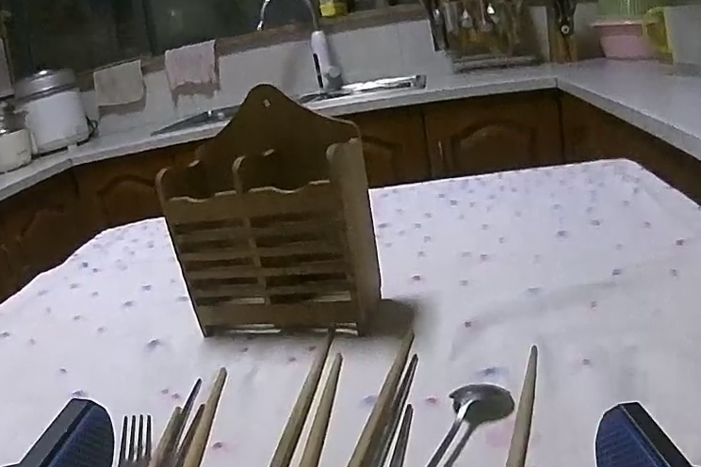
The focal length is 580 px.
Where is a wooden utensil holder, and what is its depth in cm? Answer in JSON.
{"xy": [268, 213], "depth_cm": 40.4}
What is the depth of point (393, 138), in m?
1.478
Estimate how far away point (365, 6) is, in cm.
193.8
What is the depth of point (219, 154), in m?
0.464
